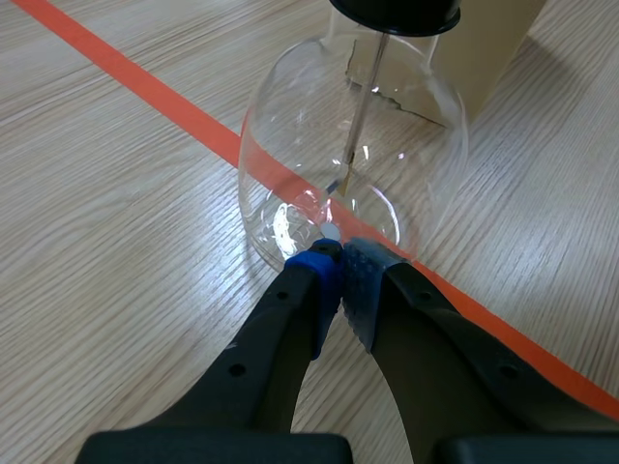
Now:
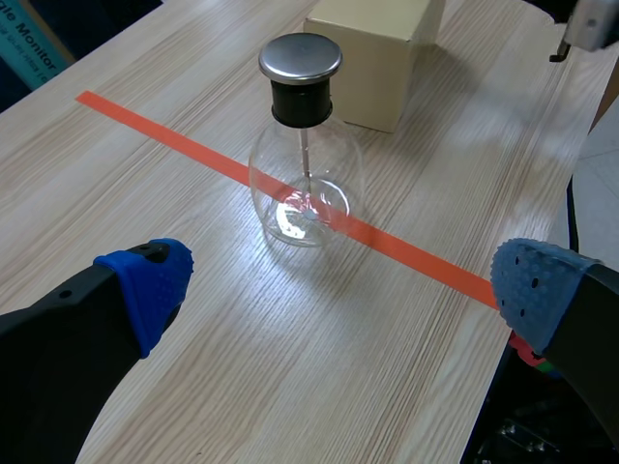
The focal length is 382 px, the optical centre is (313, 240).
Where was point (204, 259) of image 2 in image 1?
[130, 276]
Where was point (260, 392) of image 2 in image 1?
out of view
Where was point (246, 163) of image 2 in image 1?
[237, 129]
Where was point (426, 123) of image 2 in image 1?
[514, 127]
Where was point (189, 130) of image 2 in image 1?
[156, 66]
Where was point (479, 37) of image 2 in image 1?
[581, 34]
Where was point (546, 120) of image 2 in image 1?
out of view
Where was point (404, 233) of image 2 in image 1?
[486, 293]
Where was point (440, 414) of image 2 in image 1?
out of view
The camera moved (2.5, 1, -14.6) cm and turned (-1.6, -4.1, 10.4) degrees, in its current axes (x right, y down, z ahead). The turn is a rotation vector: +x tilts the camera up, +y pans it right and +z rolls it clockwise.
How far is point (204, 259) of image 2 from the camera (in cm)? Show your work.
Same point in image 1: (130, 276)
Lens distortion: small
Corrected for the turn = (130, 276) rotated by (1.6, 4.1, -10.4) degrees = (171, 293)
Shift in y = 293 − 259 = 34 px
Pixels from centre = 293 − 240 = 53 px
Depth = (focal length × move down − pixels from centre × move ahead) ÷ shift = (382 × 1 − 53 × (-14.6)) ÷ 34 = (382 − (-773.8)) ÷ 34 = 1155.8 ÷ 34 = 34.0 cm
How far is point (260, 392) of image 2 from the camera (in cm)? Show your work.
Same point in image 1: out of view, so can't triangulate
Depth ≈ 27.3 cm
